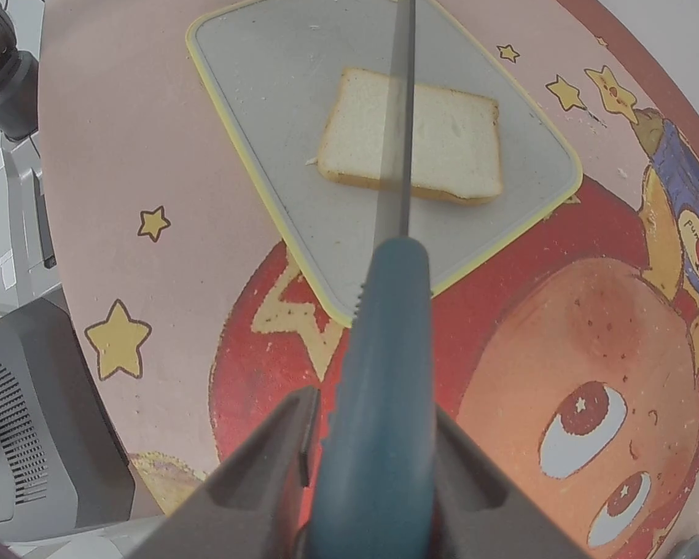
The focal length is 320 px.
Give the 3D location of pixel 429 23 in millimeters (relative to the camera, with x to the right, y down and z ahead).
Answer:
(63, -203, 199)

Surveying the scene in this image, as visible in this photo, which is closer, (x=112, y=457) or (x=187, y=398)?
(x=187, y=398)

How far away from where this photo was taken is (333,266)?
164 mm

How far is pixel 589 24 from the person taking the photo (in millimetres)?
224

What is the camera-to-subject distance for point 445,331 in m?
0.165

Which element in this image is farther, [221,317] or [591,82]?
[591,82]

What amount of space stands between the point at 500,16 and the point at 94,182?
35.5cm

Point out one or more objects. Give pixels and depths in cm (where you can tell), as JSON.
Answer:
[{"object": "grey cutting board", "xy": [289, 66], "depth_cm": 18.3}, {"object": "knife", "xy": [399, 164]}]

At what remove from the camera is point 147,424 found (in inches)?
5.83

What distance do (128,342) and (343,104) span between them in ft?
0.590

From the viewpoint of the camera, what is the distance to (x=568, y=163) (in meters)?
0.184

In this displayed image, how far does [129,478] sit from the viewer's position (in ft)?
0.620

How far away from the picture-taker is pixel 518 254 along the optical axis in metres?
0.174

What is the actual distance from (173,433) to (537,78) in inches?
13.59

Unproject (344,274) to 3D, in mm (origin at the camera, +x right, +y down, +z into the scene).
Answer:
(-2, -2, 164)

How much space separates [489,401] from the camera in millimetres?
160

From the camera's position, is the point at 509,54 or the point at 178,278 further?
the point at 509,54

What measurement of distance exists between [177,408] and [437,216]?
172mm
